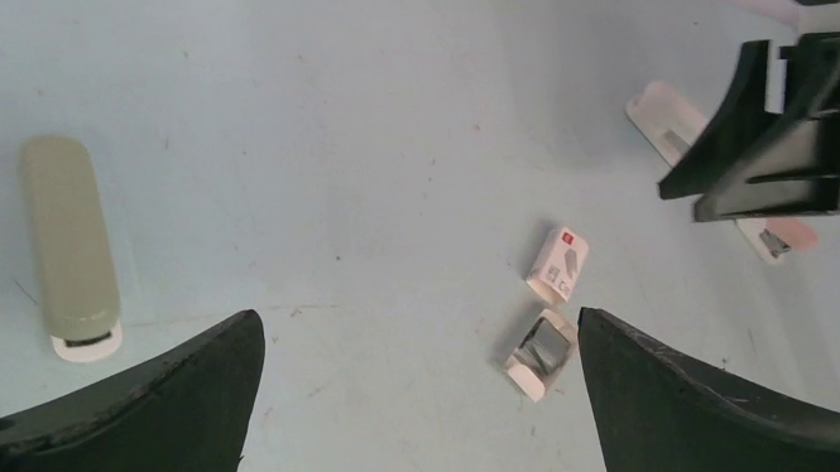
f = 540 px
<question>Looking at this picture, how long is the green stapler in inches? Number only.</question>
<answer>4.4</answer>
